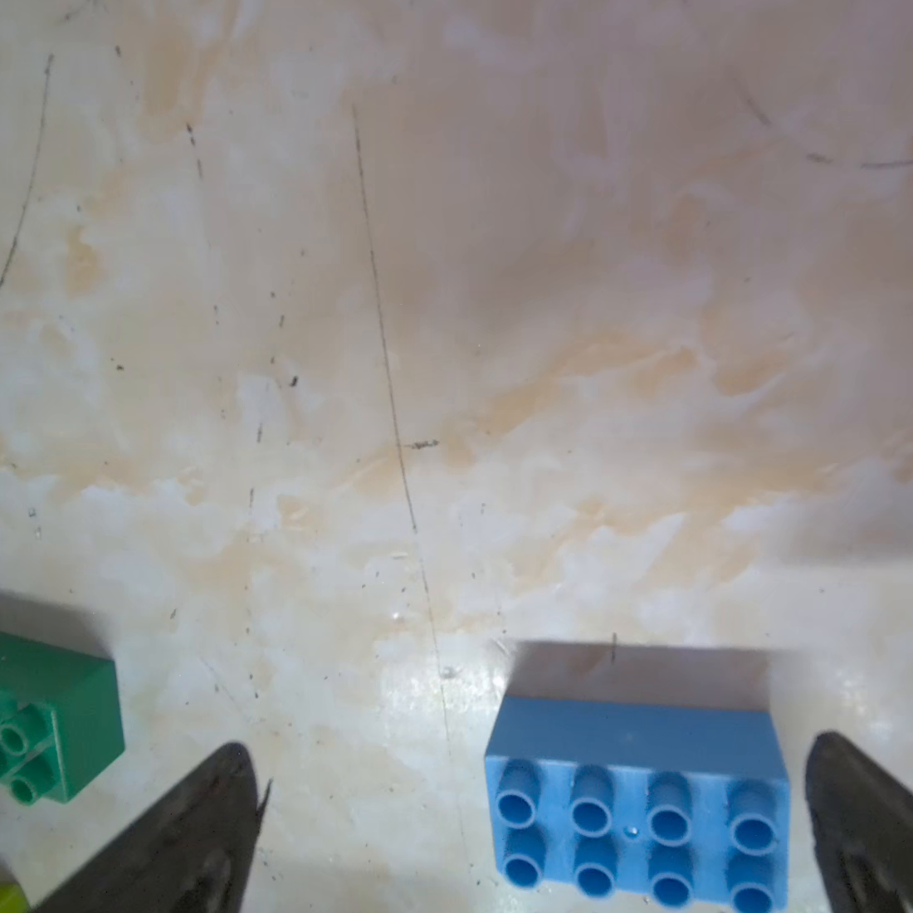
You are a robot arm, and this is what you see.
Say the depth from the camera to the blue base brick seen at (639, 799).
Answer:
11.7 cm
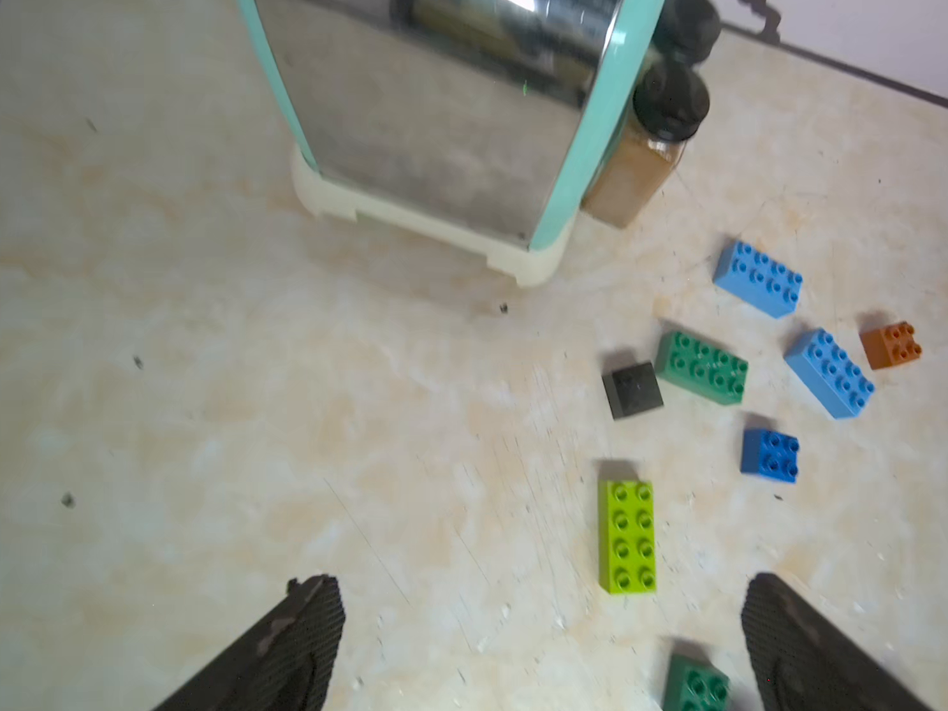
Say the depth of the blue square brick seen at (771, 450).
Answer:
30.7 cm
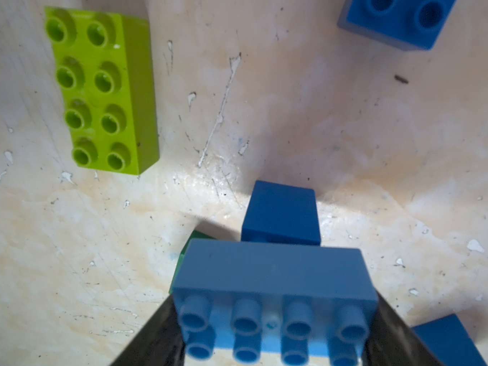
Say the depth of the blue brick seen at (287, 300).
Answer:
7.4 cm
